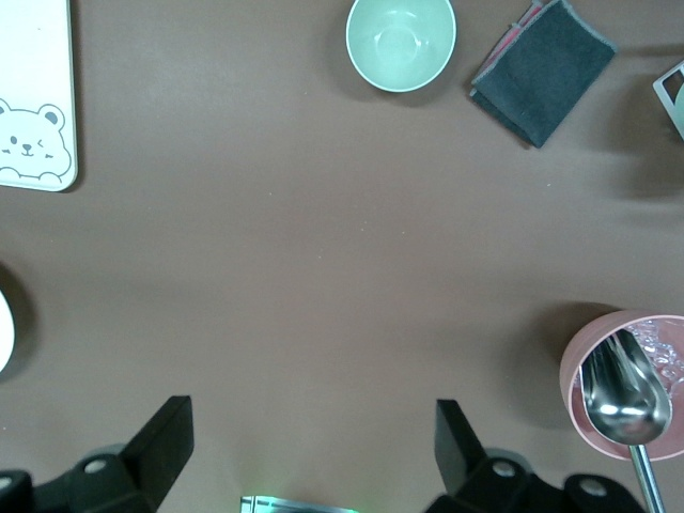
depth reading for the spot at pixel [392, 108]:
20 inches.
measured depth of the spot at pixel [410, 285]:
22 inches.
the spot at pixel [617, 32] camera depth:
19 inches.
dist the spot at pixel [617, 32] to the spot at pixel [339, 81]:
13 inches.
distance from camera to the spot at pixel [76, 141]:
21 inches.
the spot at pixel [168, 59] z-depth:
20 inches.
